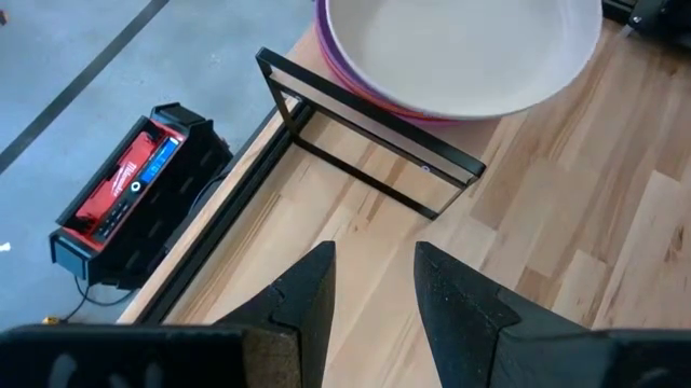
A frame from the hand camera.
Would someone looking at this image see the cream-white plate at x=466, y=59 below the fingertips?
Nope.
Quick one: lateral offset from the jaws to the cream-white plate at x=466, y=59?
That's 80 mm to the right.
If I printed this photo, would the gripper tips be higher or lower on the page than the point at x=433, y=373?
In the photo, the gripper tips appear higher than the point at x=433, y=373.
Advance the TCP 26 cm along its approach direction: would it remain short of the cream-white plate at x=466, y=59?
nope
